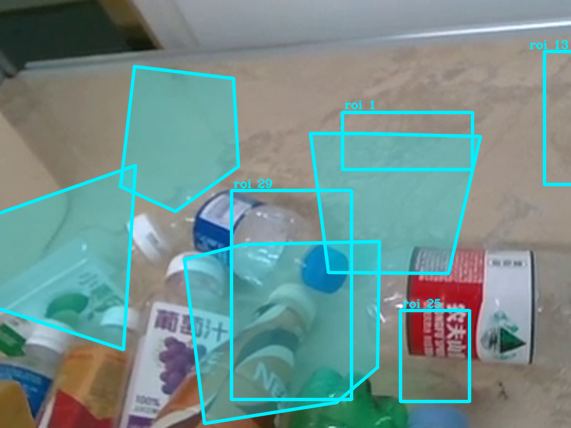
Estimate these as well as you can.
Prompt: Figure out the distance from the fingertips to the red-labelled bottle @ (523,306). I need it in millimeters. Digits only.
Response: 247

